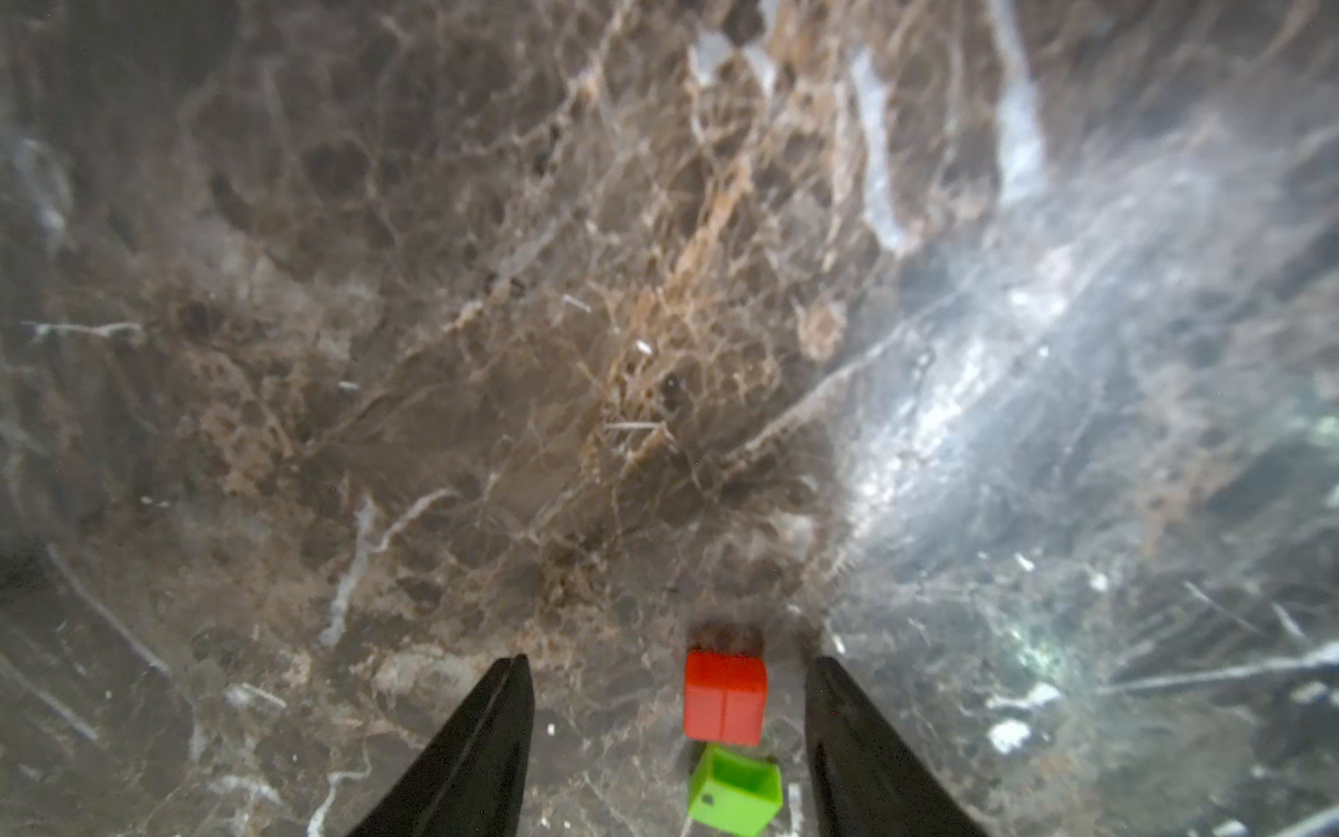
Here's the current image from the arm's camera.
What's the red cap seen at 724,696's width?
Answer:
1.6cm.
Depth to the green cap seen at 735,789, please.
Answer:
10.7cm.
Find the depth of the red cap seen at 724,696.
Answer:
9.5cm.
